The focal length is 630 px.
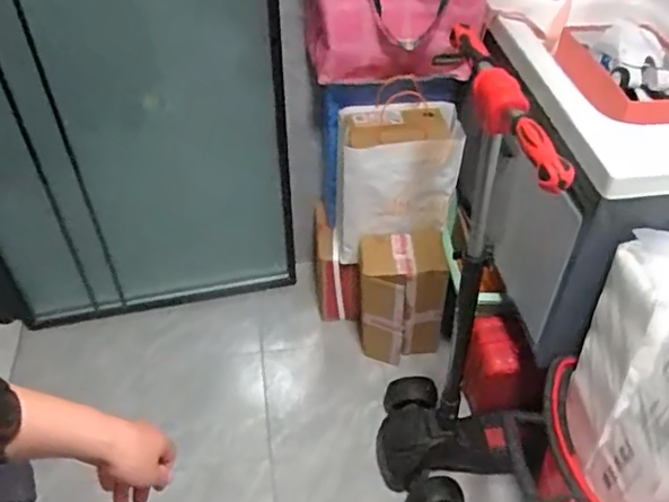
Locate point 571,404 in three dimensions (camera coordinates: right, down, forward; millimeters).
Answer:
(451, 292, 1157)

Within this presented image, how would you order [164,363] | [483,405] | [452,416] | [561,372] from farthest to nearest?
[164,363], [483,405], [452,416], [561,372]

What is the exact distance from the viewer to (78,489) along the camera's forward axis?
133.7 centimetres

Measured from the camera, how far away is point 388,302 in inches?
56.53

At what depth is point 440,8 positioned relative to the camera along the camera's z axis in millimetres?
1175

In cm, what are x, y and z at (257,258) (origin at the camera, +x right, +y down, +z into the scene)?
(-20.3, 2.4, 171.7)

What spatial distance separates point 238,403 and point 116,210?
600 millimetres

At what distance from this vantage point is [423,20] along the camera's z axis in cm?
119.6

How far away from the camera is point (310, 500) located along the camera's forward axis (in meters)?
1.38

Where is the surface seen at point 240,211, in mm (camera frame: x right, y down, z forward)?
(-241, -101, 1677)

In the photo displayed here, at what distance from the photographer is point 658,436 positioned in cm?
90.6

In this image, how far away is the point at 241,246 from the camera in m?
1.71

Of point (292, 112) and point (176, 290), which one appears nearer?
point (292, 112)

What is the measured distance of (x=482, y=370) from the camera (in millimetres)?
1432

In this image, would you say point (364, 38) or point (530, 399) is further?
point (530, 399)

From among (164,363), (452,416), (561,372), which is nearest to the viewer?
(561,372)

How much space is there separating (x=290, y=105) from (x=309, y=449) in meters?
0.80

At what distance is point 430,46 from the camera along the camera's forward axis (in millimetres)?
1226

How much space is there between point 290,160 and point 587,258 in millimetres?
769

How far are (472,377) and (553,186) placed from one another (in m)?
0.86

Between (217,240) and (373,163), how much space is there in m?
0.58

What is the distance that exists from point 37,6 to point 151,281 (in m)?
0.69
